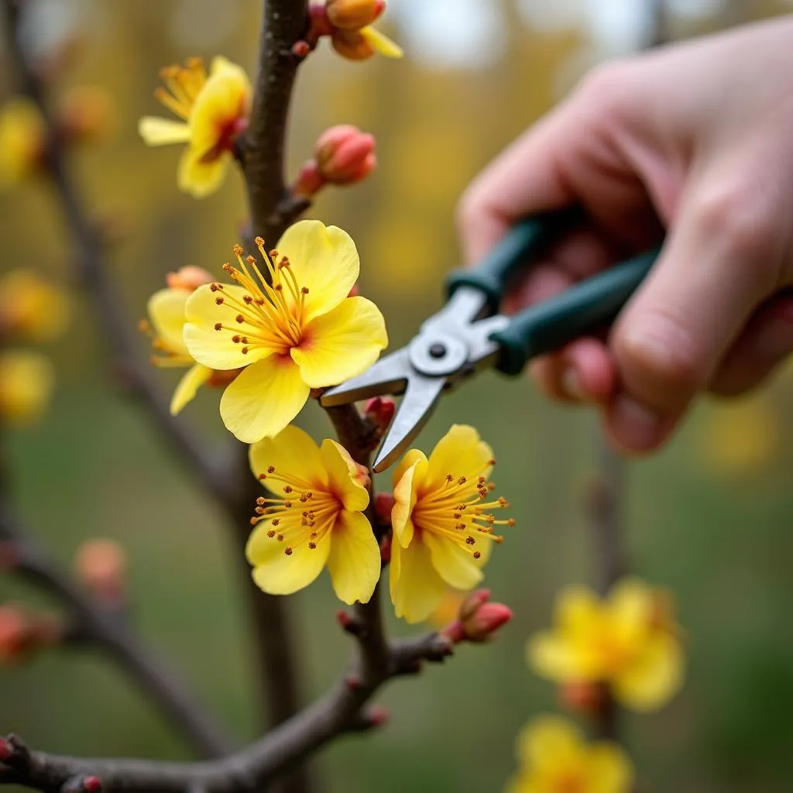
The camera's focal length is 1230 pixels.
true width of the dark green handle located at 570,313 (m) = 0.013
true width of the yellow blossom located at 284,327 (m) = 0.045
true width of the yellow petal located at 321,263 (m) = 0.018
dist the yellow blossom located at 284,327 to the yellow petal located at 321,263 (m) = 0.015
